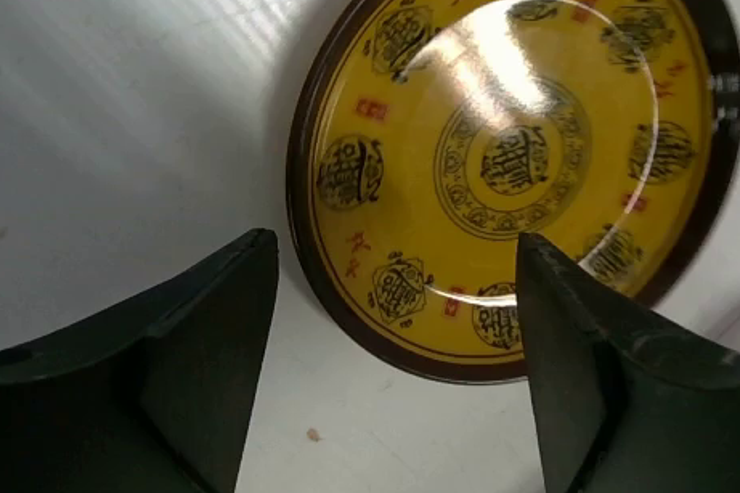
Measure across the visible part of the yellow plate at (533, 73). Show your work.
Real size ≈ 15.0 cm
Edge pixels: (299, 250), (730, 16)
Size in the image = sqrt((730 - 299)^2 + (250 - 16)^2) = 490 px
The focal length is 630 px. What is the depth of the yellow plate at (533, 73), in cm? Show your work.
Distance from the camera = focal length * real size / size in the image = 630 * 15.0 / 490 = 19.3 cm
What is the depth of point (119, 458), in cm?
7.3
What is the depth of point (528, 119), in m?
0.20
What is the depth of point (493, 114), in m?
0.19
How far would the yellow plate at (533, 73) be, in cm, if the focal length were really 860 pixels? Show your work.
Distance from the camera = focal length * real size / size in the image = 860 * 15.0 / 490 = 26.3 cm
